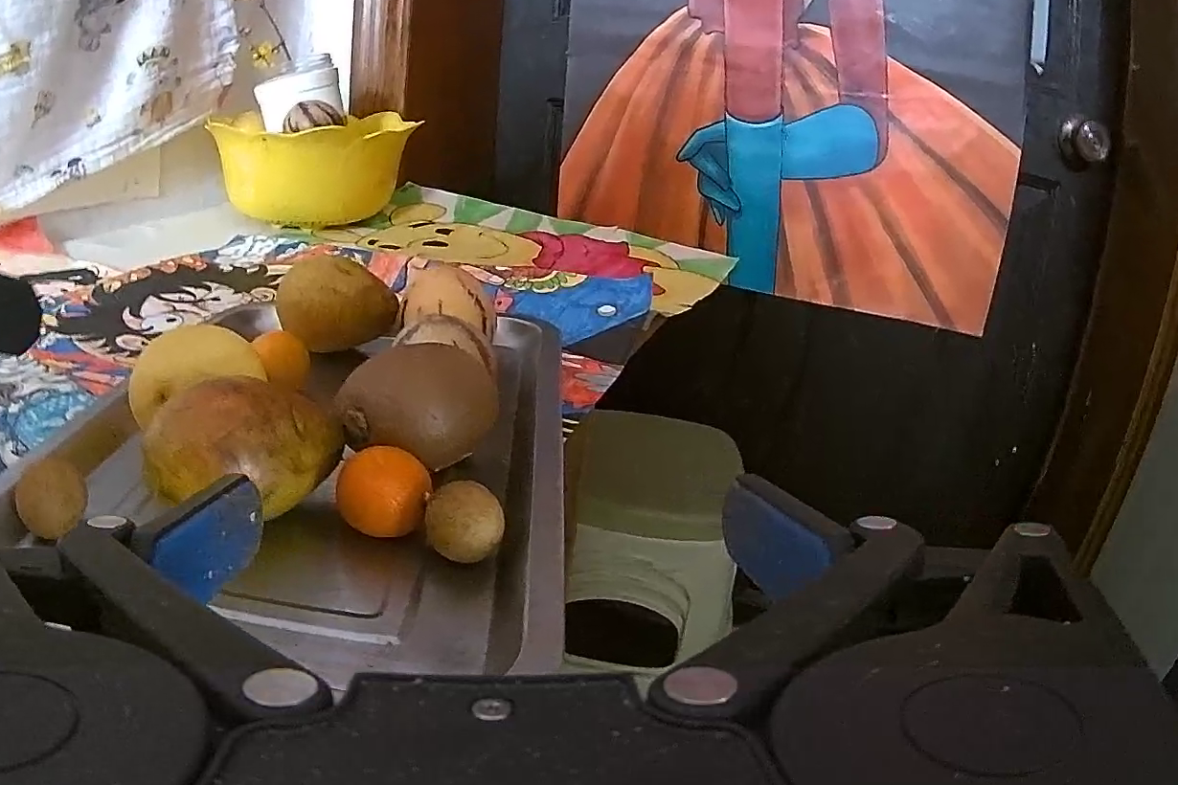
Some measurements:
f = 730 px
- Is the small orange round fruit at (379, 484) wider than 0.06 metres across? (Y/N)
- N
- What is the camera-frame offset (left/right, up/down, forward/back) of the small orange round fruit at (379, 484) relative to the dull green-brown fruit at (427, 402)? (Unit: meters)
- Left: 0.014 metres, down: 0.024 metres and back: 0.023 metres
